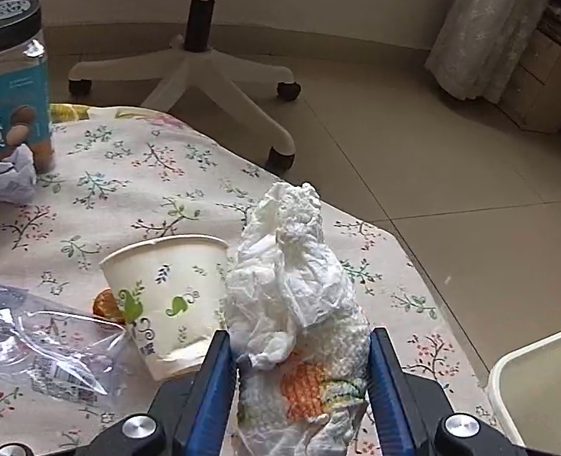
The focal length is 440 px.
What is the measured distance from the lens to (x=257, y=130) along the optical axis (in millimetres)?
863

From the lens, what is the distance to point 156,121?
1.574ft

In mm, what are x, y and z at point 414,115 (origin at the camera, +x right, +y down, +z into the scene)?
(406, -344, 1272)

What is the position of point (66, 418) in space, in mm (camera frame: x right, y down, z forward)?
(-138, 120, 239)

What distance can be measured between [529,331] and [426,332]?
21.58 inches

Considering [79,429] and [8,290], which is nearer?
[79,429]

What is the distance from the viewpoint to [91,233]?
341 millimetres

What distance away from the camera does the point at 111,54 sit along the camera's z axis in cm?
115.9

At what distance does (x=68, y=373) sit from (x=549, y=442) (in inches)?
22.22

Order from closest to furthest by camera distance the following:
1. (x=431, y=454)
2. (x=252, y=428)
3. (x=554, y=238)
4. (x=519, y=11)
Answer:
(x=431, y=454), (x=252, y=428), (x=554, y=238), (x=519, y=11)

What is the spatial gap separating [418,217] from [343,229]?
1.745ft

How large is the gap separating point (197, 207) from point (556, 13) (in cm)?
153.9

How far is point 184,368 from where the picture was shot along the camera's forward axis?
238mm

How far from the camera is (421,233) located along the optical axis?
0.879 metres

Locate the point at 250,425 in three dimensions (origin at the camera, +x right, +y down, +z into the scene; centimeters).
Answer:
(-0.8, 5.0, 10.5)

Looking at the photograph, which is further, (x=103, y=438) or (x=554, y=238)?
(x=554, y=238)

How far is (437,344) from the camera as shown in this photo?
0.343 m

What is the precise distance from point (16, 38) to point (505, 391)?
548mm

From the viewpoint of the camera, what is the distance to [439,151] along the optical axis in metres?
1.154

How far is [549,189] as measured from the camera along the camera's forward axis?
3.900 feet

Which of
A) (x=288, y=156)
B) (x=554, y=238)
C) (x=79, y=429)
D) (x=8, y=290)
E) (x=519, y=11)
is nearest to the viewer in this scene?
(x=79, y=429)

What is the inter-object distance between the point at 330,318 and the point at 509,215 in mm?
1069
